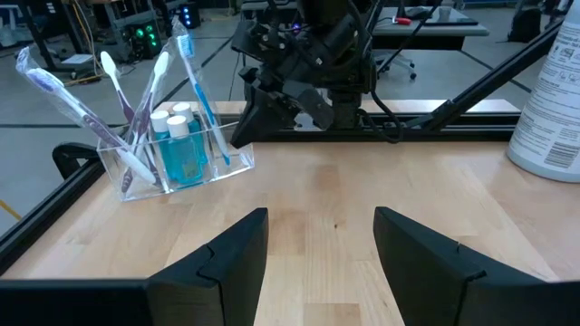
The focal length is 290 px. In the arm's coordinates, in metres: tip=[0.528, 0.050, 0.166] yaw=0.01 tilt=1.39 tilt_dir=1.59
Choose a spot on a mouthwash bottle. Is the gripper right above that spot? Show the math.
Mouthwash bottle: pixel (185, 158)
Going straight down, the gripper lands: below the image
Error right in the image ≈ -0.158 m
Error up in the image ≈ 0.250 m
Image right, in the arm's axes = (cos(yaw), sin(yaw)) = (cos(0.01), sin(0.01)) = (1.000, 0.010)
Image up, in the arm's axes = (-sin(yaw), cos(yaw)) = (-0.010, 1.000)
Move = error right × image right + error up × image up = -0.158 × (1.000, 0.010) + 0.250 × (-0.010, 1.000) = (-0.161, 0.248) m
Goal = tip + move = (0.528, 0.050) + (-0.161, 0.248) = (0.367, 0.298) m
Length of the move = √((-0.161)² + 0.248²) = 0.296 m
Lined up (within 0.02 m)? 0.296 ≥ 0.02, so no
